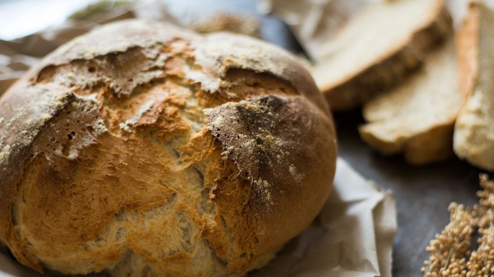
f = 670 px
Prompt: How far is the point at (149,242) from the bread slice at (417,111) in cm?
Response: 21.7 cm.

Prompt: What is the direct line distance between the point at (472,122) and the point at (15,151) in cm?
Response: 27.1 cm.

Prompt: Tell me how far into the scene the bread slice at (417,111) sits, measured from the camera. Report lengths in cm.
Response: 46.4 cm.

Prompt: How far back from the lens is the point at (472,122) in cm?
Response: 42.5 cm.

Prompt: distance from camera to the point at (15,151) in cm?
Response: 34.1 cm.

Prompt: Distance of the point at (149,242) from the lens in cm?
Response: 34.5 cm.

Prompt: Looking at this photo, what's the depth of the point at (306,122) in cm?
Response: 36.5 cm.

